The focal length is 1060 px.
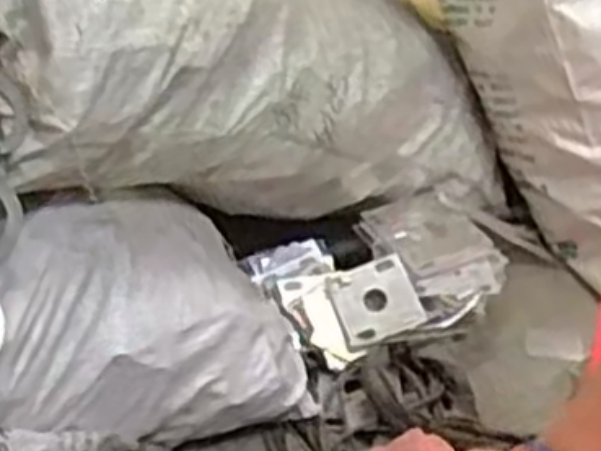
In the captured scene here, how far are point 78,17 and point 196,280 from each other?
32.7 centimetres

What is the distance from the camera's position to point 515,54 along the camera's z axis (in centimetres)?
137.9

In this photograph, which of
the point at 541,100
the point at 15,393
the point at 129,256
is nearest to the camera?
the point at 15,393

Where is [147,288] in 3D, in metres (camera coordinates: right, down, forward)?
(-0.164, 0.068, 1.133)

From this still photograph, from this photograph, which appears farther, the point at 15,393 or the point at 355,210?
the point at 355,210

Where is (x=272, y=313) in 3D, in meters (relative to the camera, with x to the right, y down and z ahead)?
(-0.034, 0.104, 1.263)

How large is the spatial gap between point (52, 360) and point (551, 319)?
691 millimetres

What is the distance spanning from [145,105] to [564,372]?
643mm

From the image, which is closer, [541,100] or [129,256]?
[129,256]

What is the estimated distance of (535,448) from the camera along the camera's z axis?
0.37 metres

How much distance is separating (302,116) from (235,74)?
125mm

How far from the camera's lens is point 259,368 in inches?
47.70

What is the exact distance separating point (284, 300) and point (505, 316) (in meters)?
0.29

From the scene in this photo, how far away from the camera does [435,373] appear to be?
1330mm

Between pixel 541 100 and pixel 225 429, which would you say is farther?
pixel 541 100

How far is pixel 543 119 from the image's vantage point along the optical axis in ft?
4.59

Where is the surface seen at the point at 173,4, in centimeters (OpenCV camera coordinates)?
(-13.3, -23.1, 110.5)

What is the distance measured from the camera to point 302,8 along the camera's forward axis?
1.24 metres

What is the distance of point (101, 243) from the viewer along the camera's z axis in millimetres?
1109

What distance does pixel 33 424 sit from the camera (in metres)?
1.04

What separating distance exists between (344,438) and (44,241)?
0.43m

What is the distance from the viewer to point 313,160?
4.274 feet

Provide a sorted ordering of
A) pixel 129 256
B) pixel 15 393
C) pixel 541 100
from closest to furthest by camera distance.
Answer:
pixel 15 393 < pixel 129 256 < pixel 541 100
